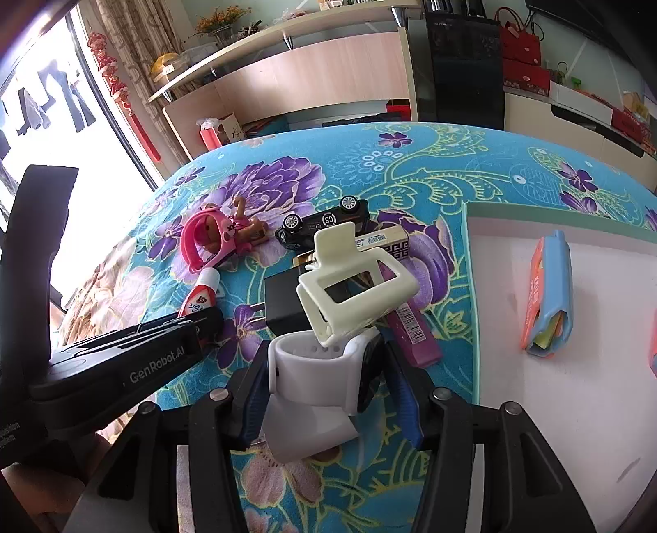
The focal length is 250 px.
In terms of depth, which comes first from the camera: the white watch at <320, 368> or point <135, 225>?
the white watch at <320, 368>
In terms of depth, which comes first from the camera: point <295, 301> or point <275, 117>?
point <295, 301>
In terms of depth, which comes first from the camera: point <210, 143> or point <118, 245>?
point <118, 245>
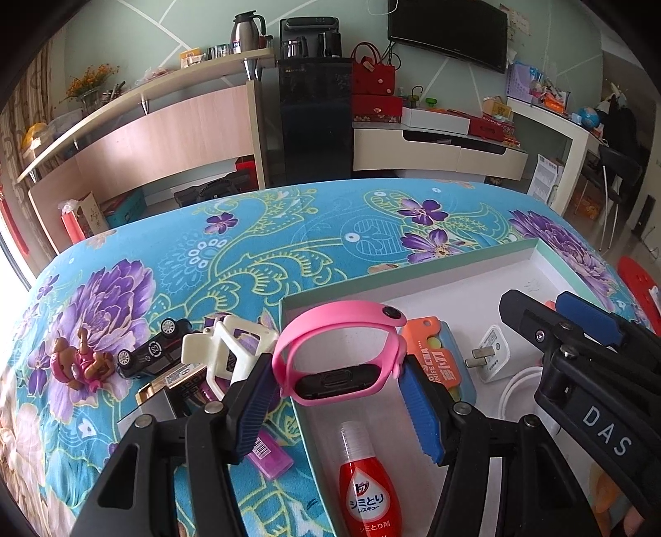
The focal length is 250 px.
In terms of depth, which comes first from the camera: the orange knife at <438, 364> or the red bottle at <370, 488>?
the red bottle
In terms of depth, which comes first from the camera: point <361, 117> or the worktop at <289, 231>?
the worktop at <289, 231>
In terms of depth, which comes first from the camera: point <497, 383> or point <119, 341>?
point <497, 383>
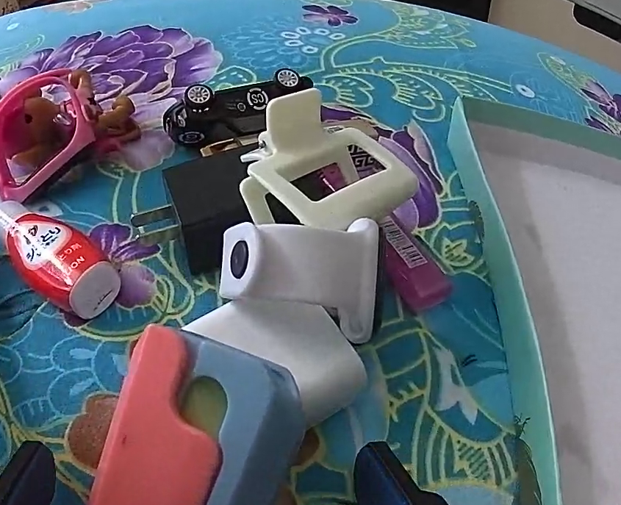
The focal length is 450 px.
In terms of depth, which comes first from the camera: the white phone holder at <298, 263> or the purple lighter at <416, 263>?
the white phone holder
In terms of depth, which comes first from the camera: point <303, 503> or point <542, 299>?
point <303, 503>
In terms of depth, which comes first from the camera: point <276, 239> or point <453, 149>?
point <276, 239>
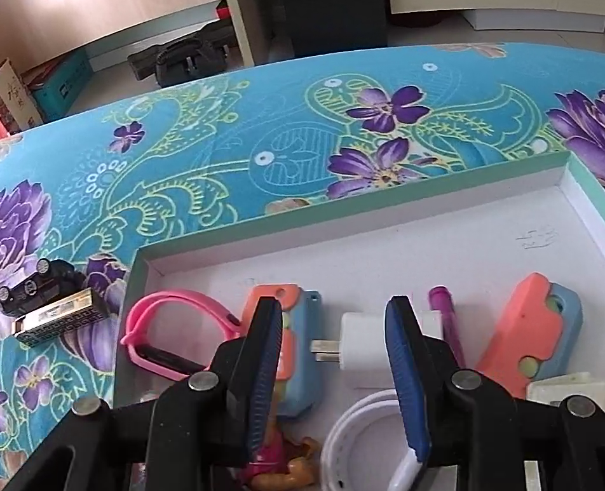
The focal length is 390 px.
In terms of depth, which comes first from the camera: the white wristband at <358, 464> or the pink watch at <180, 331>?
the white wristband
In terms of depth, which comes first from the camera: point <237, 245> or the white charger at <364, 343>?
the white charger at <364, 343>
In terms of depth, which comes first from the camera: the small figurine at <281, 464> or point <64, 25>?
the small figurine at <281, 464>
